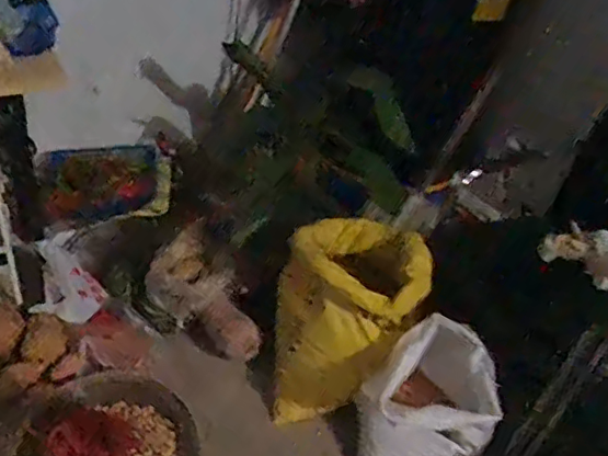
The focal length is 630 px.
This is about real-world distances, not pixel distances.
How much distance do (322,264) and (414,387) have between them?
1.149 ft

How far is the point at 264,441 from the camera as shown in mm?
1469

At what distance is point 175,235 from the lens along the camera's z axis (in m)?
1.742

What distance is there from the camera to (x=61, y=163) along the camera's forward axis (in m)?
1.664

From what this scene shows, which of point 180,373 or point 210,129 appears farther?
point 210,129

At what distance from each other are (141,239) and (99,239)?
114 millimetres

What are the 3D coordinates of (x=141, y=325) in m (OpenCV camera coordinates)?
(-0.439, 0.262, 1.697)

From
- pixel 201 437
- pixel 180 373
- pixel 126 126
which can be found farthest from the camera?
pixel 126 126

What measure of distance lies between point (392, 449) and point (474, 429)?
204 mm

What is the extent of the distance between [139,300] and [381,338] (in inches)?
26.66

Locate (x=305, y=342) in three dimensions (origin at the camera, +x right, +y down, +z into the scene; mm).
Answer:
(2, 277, 1532)

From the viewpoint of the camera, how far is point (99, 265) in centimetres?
169.5

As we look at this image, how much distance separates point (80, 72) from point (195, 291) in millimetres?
663

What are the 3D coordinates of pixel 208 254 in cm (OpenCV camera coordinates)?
(-25.9, 7.3, 170.9)

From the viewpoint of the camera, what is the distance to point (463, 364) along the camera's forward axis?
4.713 ft

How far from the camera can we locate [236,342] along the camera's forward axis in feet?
5.561

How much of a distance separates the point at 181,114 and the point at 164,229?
0.362 metres

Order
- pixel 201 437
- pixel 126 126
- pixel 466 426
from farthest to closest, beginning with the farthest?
pixel 126 126
pixel 201 437
pixel 466 426

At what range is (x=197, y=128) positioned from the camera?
190.3cm

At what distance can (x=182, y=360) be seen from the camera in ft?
5.561

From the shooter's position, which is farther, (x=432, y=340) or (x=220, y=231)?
(x=220, y=231)

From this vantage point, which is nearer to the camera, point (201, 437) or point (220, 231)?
point (201, 437)

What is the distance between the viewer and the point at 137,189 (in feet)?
6.084
